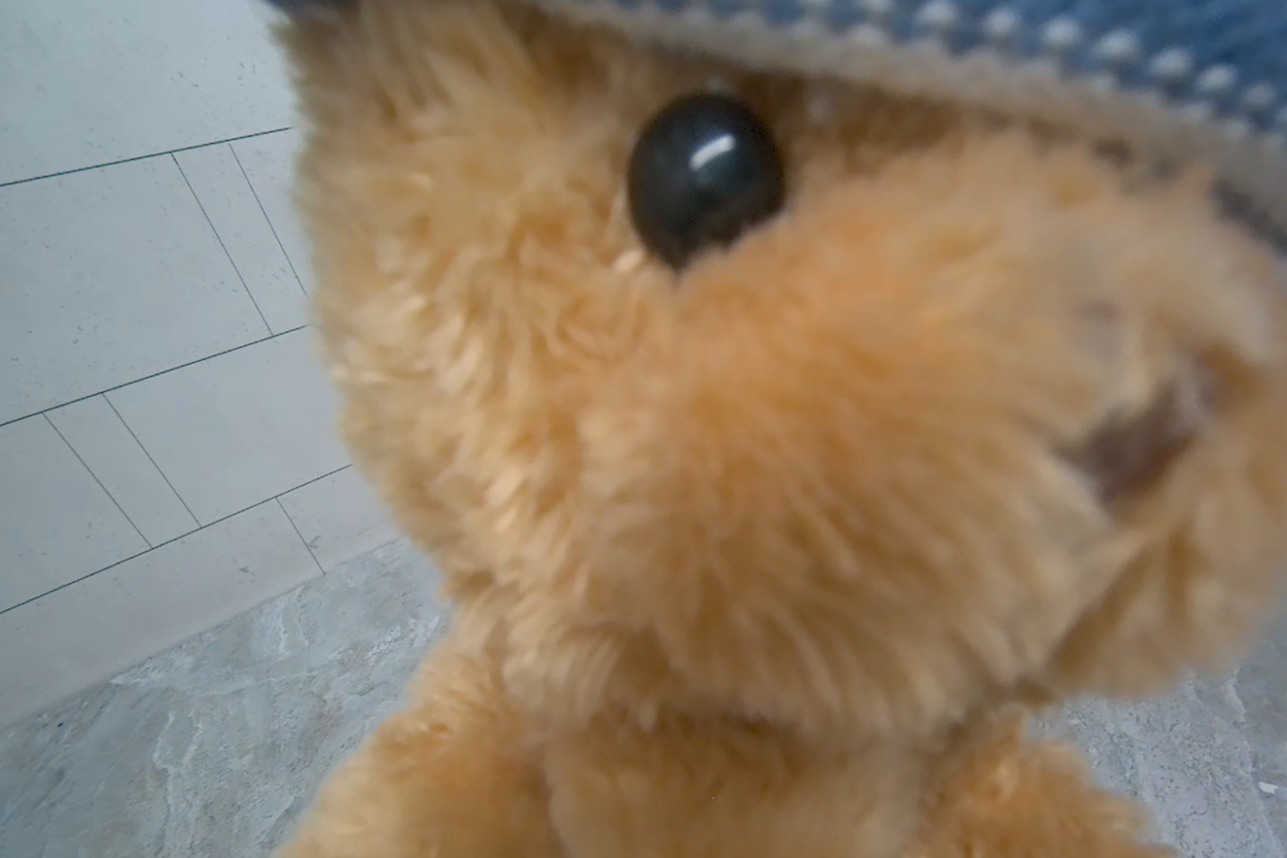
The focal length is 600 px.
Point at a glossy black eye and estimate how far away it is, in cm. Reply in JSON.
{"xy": [703, 166], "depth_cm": 5.0}
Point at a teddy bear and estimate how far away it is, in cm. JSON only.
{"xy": [829, 357], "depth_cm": 4.7}
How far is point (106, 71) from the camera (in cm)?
41.9
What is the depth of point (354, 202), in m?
0.060
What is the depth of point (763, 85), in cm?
5.2
